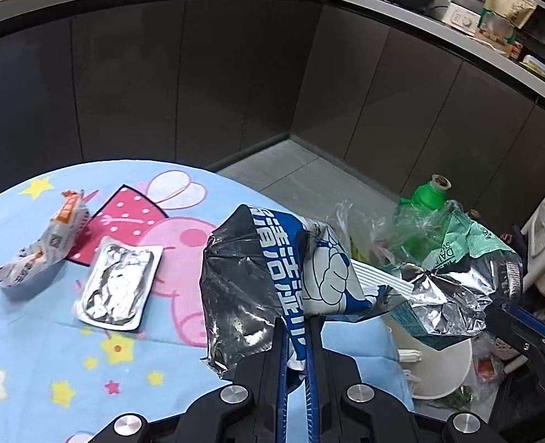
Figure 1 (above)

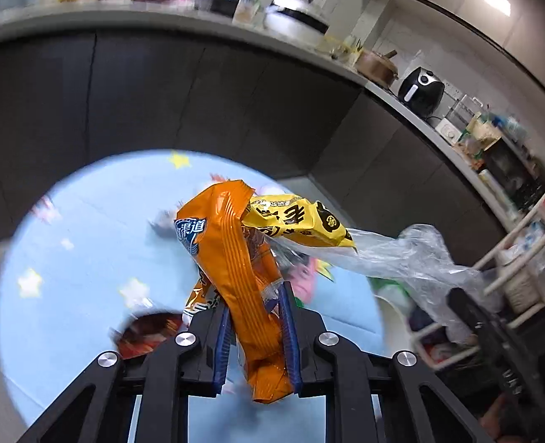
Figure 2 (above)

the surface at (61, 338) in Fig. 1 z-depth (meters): 0.249
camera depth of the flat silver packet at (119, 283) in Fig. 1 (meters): 0.291
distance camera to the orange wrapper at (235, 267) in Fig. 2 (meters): 0.099
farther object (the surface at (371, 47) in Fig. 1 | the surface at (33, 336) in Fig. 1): surface at (371, 47) in Fig. 1
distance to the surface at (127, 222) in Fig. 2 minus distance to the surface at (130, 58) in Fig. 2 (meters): -0.213
